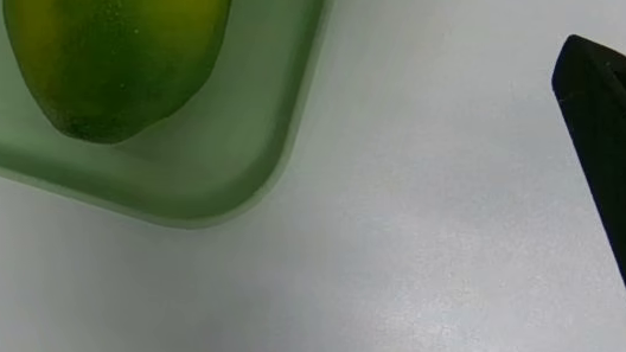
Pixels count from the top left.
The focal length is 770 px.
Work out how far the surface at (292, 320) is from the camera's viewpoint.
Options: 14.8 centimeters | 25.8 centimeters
25.8 centimeters
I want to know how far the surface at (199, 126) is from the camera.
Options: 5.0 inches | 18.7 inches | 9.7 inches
9.7 inches
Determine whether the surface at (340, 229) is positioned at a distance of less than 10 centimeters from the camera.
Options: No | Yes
No
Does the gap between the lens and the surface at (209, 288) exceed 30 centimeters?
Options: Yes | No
No
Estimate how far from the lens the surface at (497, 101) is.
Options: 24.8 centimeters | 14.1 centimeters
24.8 centimeters
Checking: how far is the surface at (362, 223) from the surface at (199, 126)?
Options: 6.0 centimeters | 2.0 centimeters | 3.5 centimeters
6.0 centimeters
